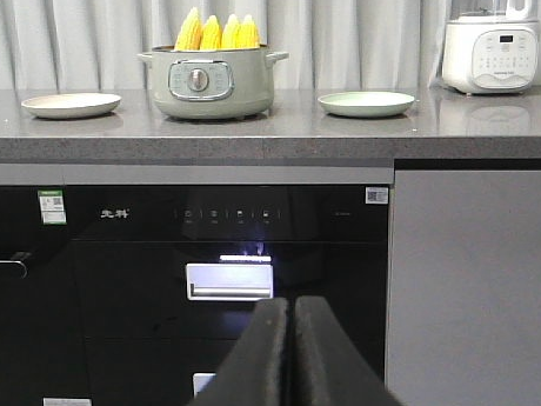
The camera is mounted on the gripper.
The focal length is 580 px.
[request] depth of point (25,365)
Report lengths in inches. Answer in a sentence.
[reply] The estimated depth of point (25,365) from the camera is 47.8 inches.
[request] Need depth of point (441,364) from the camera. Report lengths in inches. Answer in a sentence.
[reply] Measured from the camera, point (441,364) is 45.9 inches away.
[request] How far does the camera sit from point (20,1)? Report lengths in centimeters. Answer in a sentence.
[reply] Looking through the camera, point (20,1) is about 161.0 centimeters away.
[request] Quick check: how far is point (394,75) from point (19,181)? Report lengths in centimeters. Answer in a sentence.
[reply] Point (19,181) lies at a distance from point (394,75) of about 100.2 centimeters.
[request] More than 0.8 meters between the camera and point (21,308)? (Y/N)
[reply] Y
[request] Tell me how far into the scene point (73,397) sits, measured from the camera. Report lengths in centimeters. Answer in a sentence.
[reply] Point (73,397) lies at roughly 123.3 centimeters from the camera.
